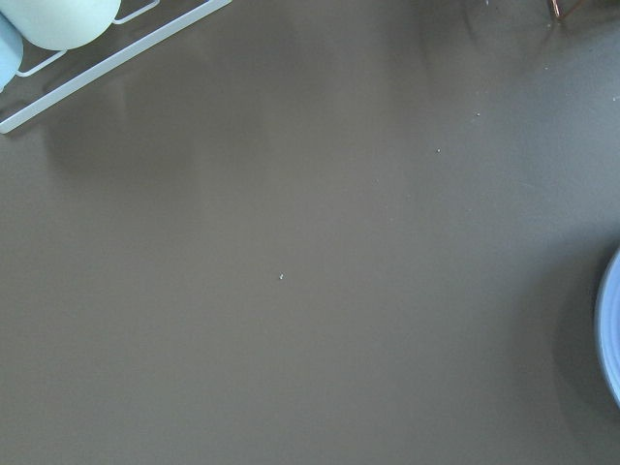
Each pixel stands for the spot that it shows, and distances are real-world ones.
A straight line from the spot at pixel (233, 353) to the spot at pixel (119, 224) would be 5.5 inches long.
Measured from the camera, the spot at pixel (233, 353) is 14.2 inches away.
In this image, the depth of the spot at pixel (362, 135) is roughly 15.1 inches.
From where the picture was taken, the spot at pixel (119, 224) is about 14.4 inches away.
